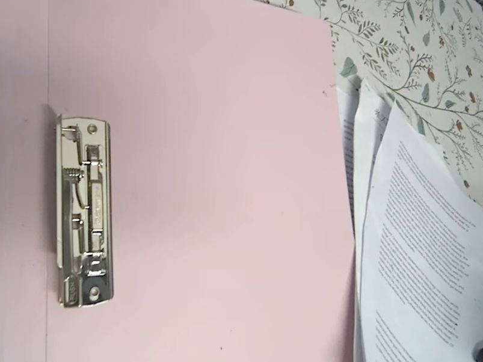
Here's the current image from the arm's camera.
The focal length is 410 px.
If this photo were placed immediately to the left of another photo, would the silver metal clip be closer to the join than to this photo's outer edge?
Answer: no
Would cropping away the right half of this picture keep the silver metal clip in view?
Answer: yes
